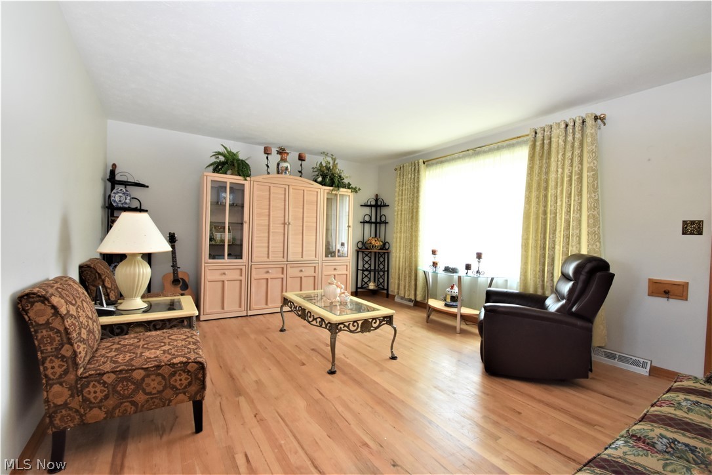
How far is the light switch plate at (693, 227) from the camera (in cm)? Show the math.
Endpoints: (681, 227), (703, 227)
Real size ≈ 17.1 cm
Apparent size = 703 - 681 = 22 px
Focal length ≈ 300 px
Distance = focal length * real size / apparent size = 300 * 17.1 / 22 = 233.2 cm
